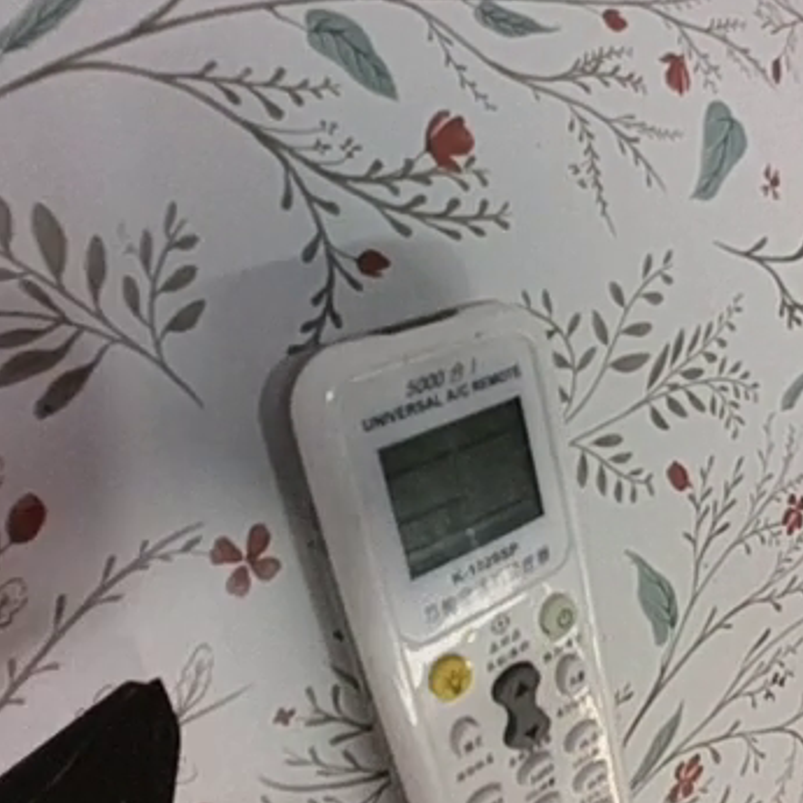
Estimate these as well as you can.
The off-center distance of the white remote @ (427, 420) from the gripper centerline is 1.3 centimeters left.
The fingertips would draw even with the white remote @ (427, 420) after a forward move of 4.5 centimeters.
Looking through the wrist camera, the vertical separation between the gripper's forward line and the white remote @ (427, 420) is 2.2 centimeters up.
